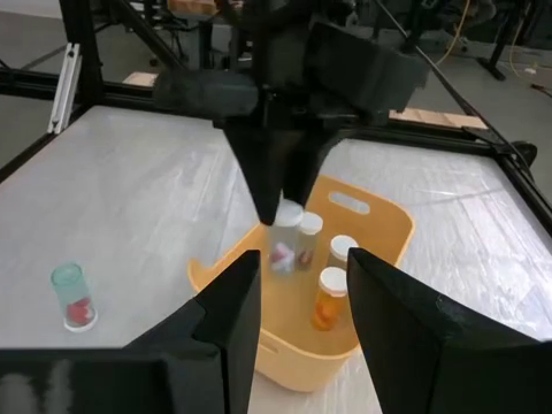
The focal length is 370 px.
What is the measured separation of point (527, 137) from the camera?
2.72 metres

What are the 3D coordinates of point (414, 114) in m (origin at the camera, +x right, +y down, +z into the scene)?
(0.282, -0.189, 0.760)

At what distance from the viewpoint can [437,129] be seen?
0.69 metres

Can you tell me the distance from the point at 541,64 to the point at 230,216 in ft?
15.99

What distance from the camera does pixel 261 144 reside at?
0.23 metres

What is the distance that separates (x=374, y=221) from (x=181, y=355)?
14.64 inches

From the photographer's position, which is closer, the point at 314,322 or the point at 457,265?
the point at 314,322

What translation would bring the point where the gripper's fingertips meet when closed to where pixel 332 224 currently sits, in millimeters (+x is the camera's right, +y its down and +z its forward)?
(53, 2, 312)

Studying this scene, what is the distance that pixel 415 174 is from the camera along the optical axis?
1.908 ft

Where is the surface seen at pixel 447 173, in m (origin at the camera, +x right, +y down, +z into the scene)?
(0.274, -0.054, 0.594)

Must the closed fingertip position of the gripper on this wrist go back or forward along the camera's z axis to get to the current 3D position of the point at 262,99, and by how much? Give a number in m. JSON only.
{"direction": "forward", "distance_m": 0.105}

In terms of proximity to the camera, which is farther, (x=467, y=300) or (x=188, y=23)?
(x=188, y=23)

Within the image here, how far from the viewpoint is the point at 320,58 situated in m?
0.21

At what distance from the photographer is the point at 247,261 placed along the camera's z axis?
9.6cm

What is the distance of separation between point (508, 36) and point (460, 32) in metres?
0.52

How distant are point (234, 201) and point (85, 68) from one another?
37.8cm

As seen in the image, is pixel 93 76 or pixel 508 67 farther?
pixel 508 67

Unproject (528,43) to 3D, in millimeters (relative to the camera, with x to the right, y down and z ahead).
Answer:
(2785, -1806, 4071)

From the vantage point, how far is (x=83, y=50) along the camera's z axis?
0.61 m

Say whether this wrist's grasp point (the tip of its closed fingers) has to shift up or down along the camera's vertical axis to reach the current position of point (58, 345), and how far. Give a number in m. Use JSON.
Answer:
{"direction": "down", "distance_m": 0.097}

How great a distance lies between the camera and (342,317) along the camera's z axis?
35.2 centimetres

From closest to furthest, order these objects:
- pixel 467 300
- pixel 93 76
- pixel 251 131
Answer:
pixel 251 131 → pixel 467 300 → pixel 93 76

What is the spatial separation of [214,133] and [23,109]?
248.4cm

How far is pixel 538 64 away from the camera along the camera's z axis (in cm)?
401.5

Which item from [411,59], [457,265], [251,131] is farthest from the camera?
[457,265]

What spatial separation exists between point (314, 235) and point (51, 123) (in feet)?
1.57

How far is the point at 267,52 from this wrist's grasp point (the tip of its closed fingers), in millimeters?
156
